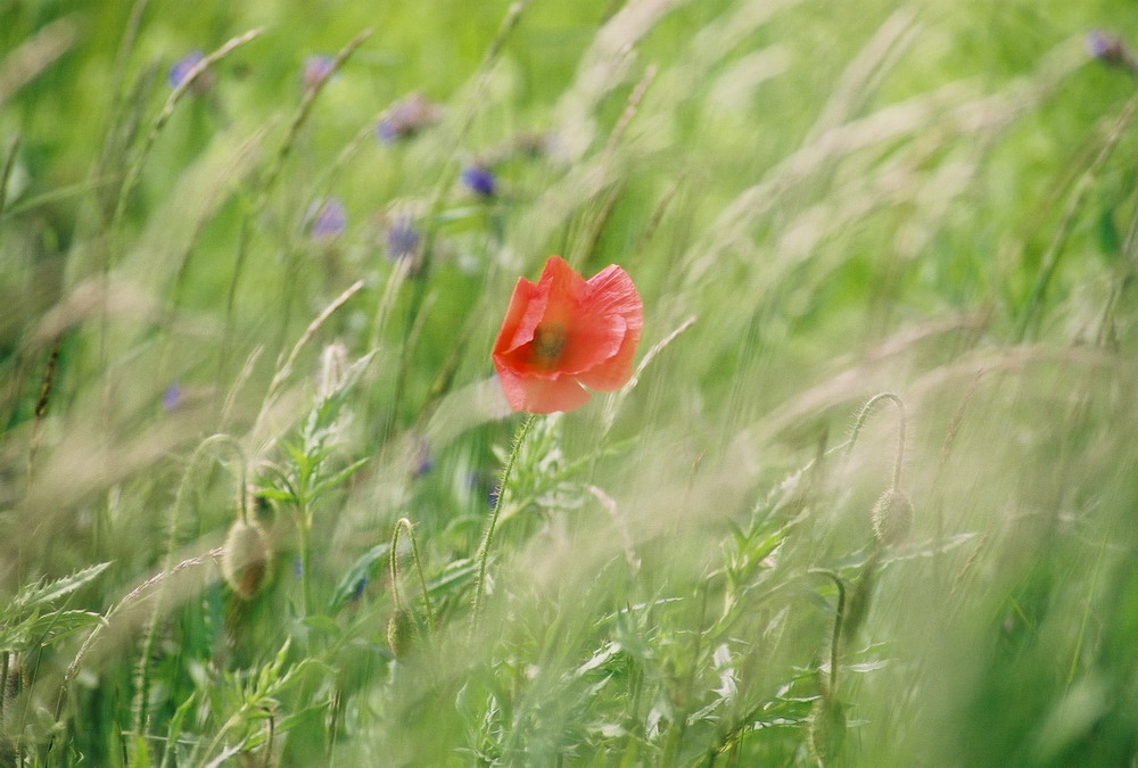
The green seed pod at (246, 559) sits 19 inches from the camera.
In camera coordinates, the thin plant stem at (170, 553) has a depth of 17 inches.
The z-distance from the camera to the red poppy flower at (567, 337) is 18 inches.
Relative to the camera, the poppy petal at (541, 393) sits at a depth of 17 inches.
From where the picture was taken, the serrated green leaf at (52, 589) is about 18 inches away.
